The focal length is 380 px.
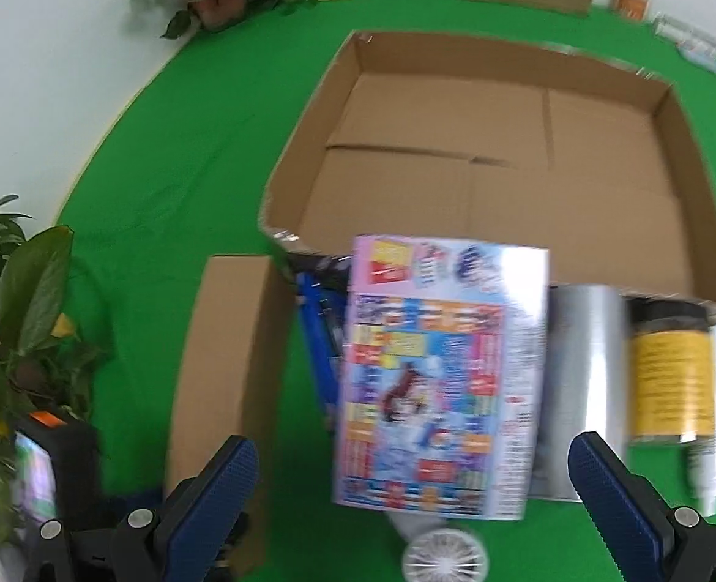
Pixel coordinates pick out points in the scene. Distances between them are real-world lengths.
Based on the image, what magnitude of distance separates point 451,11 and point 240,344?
0.618m

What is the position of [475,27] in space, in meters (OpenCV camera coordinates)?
(0.165, -0.424, 0.470)

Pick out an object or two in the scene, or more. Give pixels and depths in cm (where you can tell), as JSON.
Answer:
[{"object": "silver packet", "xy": [585, 361]}, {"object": "yellow-labelled jar", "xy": [671, 373]}, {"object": "colourful printed box", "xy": [442, 379]}, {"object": "large open cardboard box", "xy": [503, 147], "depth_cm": 34.8}, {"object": "small white fan", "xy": [445, 563]}]

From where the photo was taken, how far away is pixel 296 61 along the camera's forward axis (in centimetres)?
50.4

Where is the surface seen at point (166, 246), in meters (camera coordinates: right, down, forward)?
(-0.228, -0.057, 0.405)

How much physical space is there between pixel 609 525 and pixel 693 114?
59.3 centimetres

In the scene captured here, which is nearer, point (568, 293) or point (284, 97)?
point (568, 293)

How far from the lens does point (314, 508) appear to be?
0.873 feet

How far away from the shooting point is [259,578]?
24.9 centimetres

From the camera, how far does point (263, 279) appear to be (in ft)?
0.945

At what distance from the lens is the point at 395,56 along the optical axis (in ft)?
1.306

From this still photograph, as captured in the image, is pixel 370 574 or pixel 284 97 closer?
pixel 370 574

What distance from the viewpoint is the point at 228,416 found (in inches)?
9.91

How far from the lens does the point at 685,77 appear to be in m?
0.370

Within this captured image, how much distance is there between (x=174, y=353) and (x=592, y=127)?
1.680ft

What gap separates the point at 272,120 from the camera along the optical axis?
0.449 meters

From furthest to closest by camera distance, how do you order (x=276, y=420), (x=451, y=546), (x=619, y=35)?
(x=619, y=35) > (x=276, y=420) > (x=451, y=546)

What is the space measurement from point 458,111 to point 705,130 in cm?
37.4
